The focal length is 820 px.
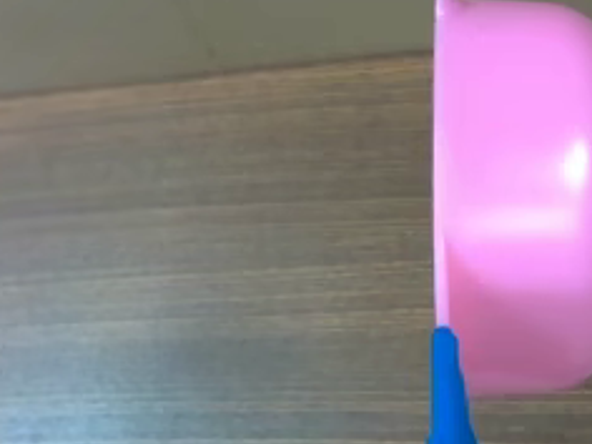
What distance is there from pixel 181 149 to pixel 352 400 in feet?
0.655

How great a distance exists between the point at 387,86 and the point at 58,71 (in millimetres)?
219

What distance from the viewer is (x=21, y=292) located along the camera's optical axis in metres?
0.508

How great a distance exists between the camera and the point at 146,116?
21.33 inches

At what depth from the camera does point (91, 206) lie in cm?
52.1

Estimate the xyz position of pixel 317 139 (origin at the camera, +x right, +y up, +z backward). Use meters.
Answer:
(0.015, 0.049, -0.486)

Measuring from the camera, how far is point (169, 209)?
499 millimetres

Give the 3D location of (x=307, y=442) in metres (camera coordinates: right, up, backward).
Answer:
(0.008, -0.106, -0.399)

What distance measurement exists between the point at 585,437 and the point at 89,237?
0.307 m

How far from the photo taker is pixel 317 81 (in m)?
0.507

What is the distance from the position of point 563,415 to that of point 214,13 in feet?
0.986

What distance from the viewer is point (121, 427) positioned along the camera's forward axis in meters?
0.441

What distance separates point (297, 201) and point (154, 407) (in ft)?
0.430

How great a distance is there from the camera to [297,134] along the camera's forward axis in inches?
19.41

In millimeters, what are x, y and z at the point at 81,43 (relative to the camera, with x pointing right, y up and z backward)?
(-127, 110, -539)

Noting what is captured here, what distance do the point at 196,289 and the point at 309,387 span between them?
9.1 centimetres

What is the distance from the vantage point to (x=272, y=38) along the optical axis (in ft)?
1.658

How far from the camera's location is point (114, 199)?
518 millimetres
